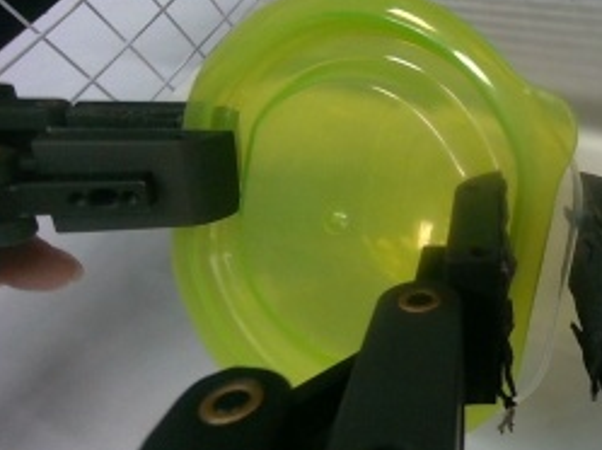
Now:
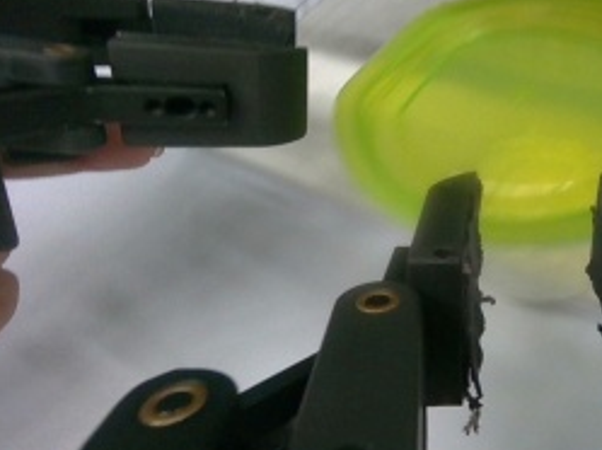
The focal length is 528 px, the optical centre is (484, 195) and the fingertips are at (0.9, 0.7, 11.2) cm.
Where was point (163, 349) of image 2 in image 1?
[101, 412]
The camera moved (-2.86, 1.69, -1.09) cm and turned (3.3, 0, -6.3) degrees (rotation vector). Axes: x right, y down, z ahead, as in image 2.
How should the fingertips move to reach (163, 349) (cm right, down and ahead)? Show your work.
Match in image 1: (101, 412)
Lens distortion: small
Without the rotation = (101, 412) rotated by (-3.3, 0, 6.3) degrees = (68, 403)
Parallax in x = 68 - 163 = -95 px
Pixels from centre = 68 - 484 = -416 px
Depth = (focal length * move right - pixels from centre * move ahead) / parallax = (528 * (-2.86) - (-416) * (-1.09)) / (-95) = (-1510.08 - 453.44) / (-95) = -1963.52 / (-95) = 20.7 cm
Right of the camera: about -12.8 cm
Down from the camera: about 6.1 cm
Offset = (right, down, depth) - fingertips = (-12.8, 6.1, 20.7) - (0.9, 0.7, 11.2) = (-13.7, 5.4, 9.5) cm
Is that point where the fingertips would close? no
